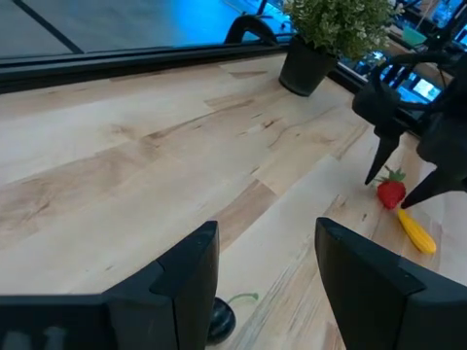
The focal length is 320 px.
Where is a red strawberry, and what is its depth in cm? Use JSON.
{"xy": [390, 190], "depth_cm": 38.9}
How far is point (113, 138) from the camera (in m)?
0.285
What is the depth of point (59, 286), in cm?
17.9
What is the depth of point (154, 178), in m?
0.269
